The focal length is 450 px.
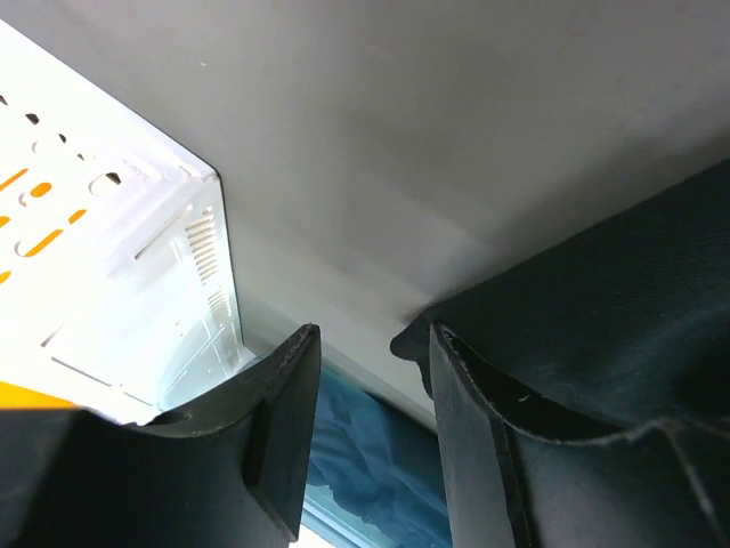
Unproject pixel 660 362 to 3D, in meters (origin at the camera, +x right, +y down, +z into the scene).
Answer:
(0.064, 0.019, 0.096)

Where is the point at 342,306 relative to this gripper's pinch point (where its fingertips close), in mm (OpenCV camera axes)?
(-13, -5, 44)

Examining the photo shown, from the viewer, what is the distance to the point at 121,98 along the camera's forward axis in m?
0.157

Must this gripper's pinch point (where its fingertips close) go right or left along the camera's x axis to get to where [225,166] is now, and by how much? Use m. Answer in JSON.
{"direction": "left", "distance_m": 0.051}

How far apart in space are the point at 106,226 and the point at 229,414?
102 millimetres

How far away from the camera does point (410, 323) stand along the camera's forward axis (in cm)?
16.7

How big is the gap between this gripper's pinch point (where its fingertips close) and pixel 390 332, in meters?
0.040

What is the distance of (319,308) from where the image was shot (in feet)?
0.698

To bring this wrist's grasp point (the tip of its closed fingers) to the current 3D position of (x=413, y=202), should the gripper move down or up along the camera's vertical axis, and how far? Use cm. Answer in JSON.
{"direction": "up", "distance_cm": 3.7}

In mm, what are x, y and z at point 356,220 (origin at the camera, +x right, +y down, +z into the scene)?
(-4, -16, 133)

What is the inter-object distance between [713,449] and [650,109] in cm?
5.2

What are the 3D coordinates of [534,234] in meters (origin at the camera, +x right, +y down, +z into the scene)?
(0.036, -0.009, 0.097)

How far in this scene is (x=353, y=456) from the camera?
0.324 meters

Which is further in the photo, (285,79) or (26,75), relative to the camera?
(26,75)

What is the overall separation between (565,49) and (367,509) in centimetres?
32.6

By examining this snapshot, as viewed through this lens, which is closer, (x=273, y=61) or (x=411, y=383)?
(x=273, y=61)

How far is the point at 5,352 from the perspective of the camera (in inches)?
4.85

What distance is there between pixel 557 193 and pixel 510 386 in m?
0.039

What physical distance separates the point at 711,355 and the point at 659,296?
0.017 metres

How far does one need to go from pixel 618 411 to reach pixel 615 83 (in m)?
0.090

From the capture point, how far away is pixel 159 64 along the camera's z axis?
0.127 m

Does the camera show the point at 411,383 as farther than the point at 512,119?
Yes

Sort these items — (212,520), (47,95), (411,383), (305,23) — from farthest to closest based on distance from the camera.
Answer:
(411,383) → (47,95) → (305,23) → (212,520)

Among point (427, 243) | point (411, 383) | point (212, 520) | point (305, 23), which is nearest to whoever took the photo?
point (212, 520)

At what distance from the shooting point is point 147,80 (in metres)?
0.137

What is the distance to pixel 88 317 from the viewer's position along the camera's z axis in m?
0.141

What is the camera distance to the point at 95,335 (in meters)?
0.152
